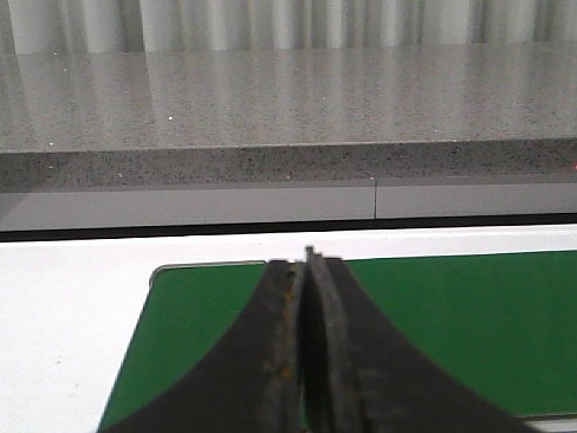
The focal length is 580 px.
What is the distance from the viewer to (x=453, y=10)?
3.536 feet

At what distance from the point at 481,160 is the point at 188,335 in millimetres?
357

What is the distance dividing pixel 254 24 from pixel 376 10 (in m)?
0.240

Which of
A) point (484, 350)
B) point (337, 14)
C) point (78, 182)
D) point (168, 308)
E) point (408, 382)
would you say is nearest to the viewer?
point (408, 382)

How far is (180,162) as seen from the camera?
0.582 meters

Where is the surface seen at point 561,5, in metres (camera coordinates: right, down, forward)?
(0.532, -0.411, 1.096)

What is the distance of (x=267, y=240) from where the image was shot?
60.0 centimetres

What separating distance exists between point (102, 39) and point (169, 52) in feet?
0.430

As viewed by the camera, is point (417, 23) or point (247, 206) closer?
point (247, 206)

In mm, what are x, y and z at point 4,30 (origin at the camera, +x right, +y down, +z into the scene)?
(-561, -368, 1137)

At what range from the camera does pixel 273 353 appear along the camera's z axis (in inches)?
3.22

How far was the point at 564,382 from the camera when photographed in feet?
0.971

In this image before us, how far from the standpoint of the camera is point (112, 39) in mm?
1125

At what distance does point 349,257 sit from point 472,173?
0.151 metres

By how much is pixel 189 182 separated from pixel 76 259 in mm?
131

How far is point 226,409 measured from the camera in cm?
6.8

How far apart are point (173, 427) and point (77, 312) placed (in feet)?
1.521

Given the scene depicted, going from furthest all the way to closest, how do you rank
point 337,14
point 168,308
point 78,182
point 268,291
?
point 337,14 → point 78,182 → point 168,308 → point 268,291

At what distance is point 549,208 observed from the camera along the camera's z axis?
0.611 m

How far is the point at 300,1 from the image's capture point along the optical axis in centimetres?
108.8

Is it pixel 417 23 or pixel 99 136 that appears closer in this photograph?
pixel 99 136

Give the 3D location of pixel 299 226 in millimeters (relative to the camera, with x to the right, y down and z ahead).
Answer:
(12, 11, 620)

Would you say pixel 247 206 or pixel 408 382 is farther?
pixel 247 206
